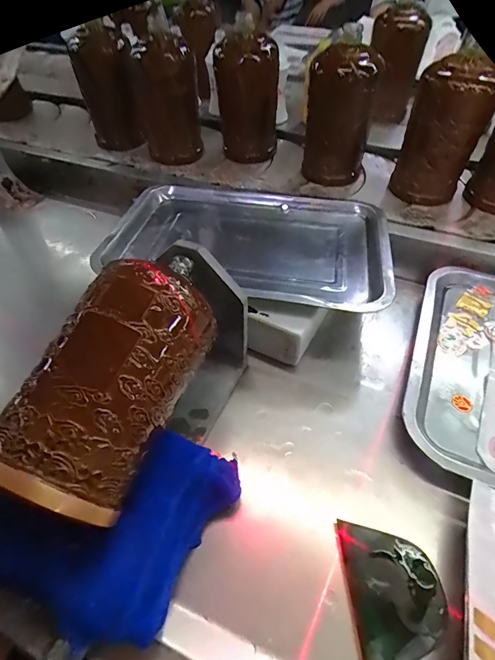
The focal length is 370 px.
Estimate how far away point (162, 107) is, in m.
0.51
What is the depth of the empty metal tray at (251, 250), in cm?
41.9
